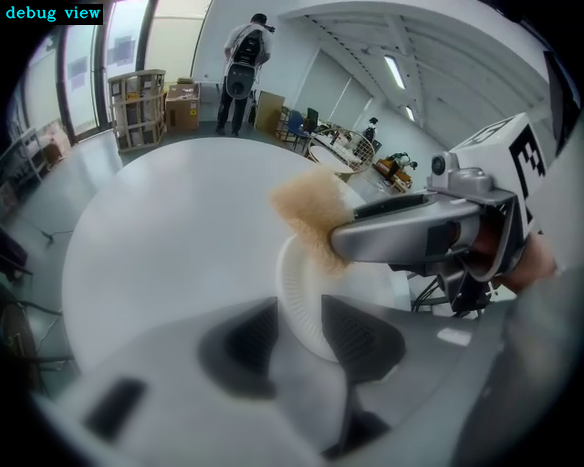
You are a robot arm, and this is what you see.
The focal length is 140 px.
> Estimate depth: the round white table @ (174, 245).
approx. 0.109 m
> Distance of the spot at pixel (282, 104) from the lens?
approx. 2.645 m
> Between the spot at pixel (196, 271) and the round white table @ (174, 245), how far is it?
approx. 0.036 m
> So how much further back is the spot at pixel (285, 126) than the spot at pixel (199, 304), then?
approx. 2.895 m
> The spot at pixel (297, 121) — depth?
approx. 2.670 m
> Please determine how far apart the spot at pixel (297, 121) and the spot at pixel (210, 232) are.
approx. 3.587 m
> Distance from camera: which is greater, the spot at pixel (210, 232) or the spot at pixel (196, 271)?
the spot at pixel (210, 232)
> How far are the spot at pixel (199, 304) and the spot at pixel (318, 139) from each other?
approx. 1.847 m
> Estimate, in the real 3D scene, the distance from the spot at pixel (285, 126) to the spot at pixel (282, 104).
approx. 0.554 m
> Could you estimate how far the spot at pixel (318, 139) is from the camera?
approx. 1.475 m
